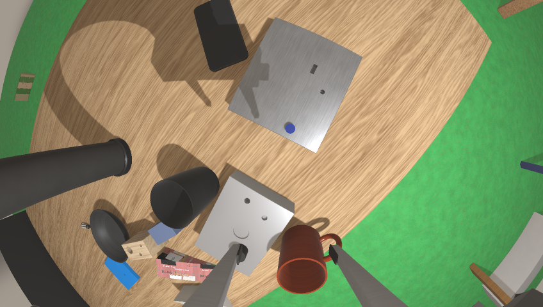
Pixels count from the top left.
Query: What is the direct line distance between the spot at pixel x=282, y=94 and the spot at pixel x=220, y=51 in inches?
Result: 6.1
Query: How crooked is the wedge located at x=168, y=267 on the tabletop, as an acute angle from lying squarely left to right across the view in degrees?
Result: 11
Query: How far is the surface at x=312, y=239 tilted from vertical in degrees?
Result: 0
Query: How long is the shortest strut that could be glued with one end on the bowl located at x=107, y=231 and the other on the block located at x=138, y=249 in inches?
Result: 0.4
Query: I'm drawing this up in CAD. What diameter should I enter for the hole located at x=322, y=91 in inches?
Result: 0.3
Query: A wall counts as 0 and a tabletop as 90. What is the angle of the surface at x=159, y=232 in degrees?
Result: 90
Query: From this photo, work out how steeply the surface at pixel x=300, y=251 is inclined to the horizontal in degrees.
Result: 90
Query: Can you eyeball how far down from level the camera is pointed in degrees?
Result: 80
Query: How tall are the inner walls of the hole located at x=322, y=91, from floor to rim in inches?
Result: 0.4
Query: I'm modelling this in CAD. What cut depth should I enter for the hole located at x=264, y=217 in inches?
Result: 0.2
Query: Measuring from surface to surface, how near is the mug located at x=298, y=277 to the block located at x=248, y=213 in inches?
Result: 0.6
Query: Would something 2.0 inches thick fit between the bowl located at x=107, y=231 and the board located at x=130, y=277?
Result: Nope
